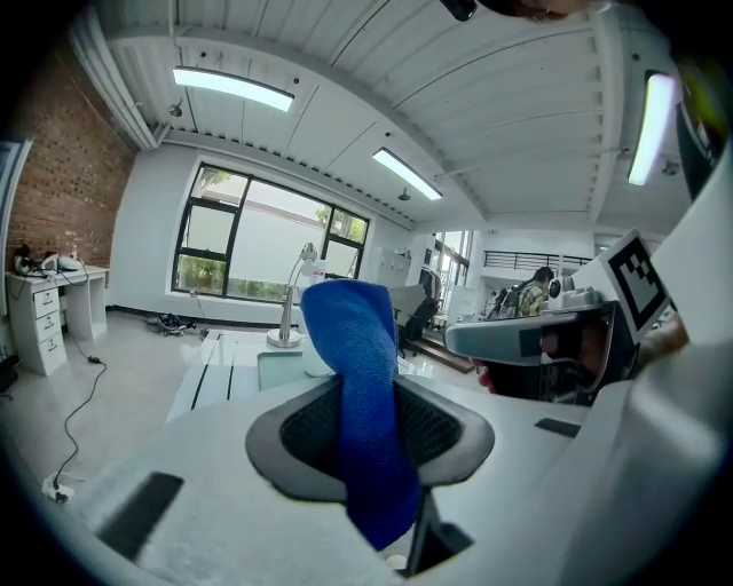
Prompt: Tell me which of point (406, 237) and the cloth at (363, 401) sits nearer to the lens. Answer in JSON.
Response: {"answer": "cloth at (363, 401)"}

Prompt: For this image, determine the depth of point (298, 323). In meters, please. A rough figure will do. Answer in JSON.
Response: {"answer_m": 3.0}

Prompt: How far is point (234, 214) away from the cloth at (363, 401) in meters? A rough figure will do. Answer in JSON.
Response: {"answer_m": 3.5}

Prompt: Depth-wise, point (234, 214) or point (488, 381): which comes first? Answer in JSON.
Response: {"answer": "point (488, 381)"}

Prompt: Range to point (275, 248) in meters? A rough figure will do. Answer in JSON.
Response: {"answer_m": 2.9}

